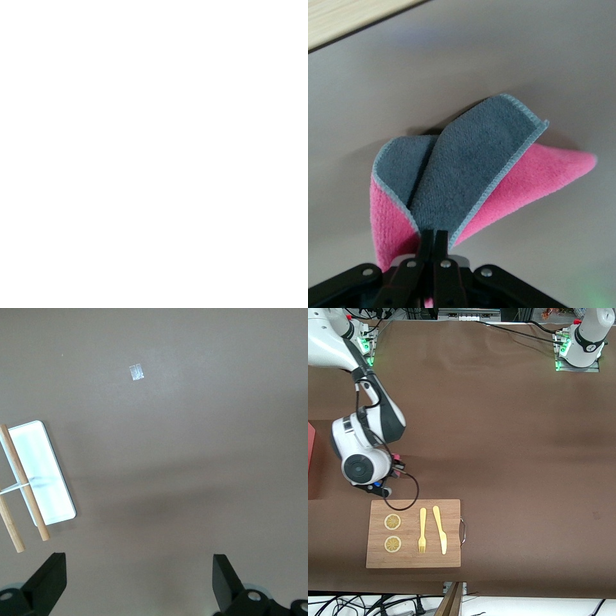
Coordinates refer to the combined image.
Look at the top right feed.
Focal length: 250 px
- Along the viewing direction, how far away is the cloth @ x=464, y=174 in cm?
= 19.1
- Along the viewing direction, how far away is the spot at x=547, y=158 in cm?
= 23.1
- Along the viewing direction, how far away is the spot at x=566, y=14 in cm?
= 21.0
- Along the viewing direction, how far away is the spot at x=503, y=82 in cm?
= 22.3
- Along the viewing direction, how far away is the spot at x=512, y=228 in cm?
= 30.5
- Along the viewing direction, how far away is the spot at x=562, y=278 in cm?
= 37.3
